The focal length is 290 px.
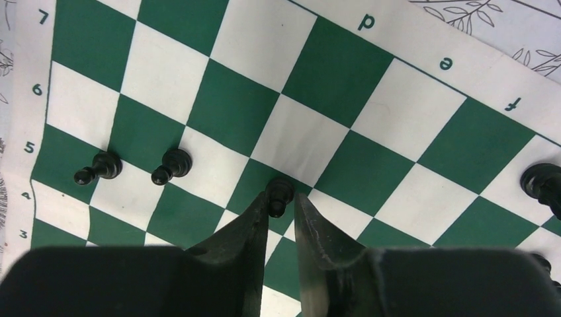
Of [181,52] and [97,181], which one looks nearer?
[181,52]

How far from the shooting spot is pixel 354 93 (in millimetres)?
130

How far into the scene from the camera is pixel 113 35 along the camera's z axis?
0.13m

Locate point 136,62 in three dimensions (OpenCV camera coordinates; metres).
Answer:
(-0.071, -0.048, 0.137)

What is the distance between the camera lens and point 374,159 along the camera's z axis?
142 mm

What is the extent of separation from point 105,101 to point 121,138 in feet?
0.07

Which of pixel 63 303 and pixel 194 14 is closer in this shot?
pixel 63 303

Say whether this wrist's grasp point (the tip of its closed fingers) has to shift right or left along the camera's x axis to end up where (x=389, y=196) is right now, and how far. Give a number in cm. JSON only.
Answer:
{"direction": "right", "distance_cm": 5.6}

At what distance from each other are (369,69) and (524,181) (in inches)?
3.65

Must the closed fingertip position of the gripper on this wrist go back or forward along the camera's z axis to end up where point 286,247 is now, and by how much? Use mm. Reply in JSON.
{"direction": "forward", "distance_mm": 21}

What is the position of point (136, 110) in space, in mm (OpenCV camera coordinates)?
(-76, -27, 147)

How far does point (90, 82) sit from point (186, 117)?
0.05 m

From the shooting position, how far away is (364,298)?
0.124 feet

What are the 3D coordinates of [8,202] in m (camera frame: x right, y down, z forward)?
(-0.180, 0.027, 0.185)

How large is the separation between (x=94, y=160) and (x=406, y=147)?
163mm

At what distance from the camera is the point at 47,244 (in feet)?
0.66

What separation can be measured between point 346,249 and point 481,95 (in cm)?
10.1

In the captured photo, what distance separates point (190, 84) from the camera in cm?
13.8

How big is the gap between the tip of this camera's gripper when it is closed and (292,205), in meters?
0.01

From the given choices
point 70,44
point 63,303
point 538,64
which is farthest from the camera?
point 70,44

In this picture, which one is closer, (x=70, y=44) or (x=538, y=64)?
(x=538, y=64)

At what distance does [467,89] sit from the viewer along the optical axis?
0.12 metres

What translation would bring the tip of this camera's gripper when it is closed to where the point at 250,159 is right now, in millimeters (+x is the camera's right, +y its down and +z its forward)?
(-16, -19, 1)

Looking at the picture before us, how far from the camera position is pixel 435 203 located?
0.15 meters

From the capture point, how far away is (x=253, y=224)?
0.10 m

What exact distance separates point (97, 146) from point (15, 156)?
5.7 cm

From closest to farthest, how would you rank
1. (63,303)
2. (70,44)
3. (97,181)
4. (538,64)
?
1. (63,303)
2. (538,64)
3. (70,44)
4. (97,181)
